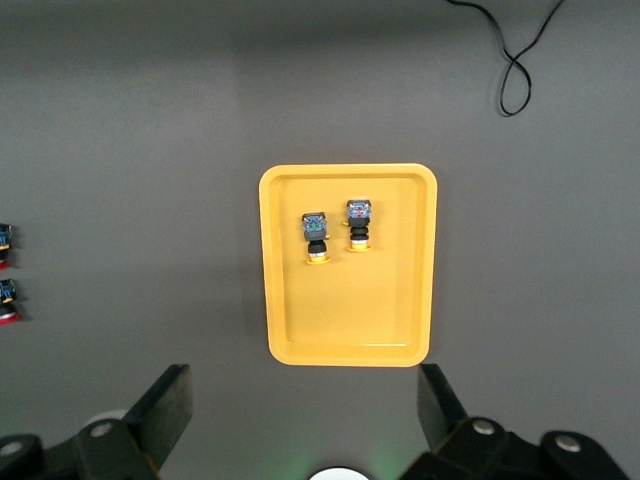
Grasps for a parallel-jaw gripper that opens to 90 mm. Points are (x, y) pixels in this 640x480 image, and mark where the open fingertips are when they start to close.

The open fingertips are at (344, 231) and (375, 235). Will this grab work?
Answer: Yes

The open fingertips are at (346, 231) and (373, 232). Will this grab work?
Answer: Yes

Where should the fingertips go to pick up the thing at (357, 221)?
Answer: [[341, 223], [375, 223]]

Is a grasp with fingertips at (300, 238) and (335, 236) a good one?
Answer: Yes

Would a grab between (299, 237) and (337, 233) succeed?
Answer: Yes

